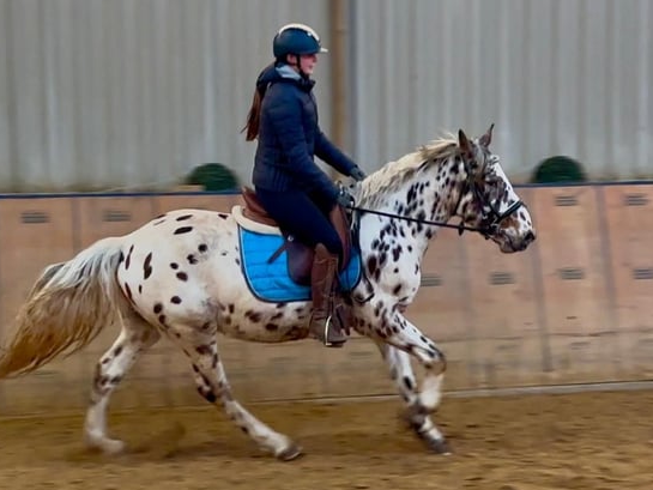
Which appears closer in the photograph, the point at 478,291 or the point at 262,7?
the point at 262,7

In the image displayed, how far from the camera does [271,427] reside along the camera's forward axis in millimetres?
12290

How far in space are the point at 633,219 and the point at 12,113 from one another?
4.49m

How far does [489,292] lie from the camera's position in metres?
13.6

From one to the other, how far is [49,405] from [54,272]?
2.42 metres

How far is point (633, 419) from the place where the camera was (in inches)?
479

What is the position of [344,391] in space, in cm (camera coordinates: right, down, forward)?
(12, 100, 1340)

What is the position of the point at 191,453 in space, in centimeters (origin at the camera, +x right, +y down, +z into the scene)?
(-78, 120, 1117)

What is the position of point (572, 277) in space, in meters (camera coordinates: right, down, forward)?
(1.74, 0.23, 13.81)

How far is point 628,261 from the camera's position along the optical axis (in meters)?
13.9

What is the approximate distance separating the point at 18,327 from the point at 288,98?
2.08 meters

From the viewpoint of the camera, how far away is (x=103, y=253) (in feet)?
34.9

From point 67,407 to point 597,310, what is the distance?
12.4ft

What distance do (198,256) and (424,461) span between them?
1656mm

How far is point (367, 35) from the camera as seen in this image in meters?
14.1

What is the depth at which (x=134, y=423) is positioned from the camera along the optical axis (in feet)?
41.0

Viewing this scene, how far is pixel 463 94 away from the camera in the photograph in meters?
14.7

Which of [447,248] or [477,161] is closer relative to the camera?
[477,161]

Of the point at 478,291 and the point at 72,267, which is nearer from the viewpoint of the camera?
the point at 72,267

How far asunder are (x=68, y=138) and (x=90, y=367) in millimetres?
1924

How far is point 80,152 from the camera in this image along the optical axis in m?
14.2
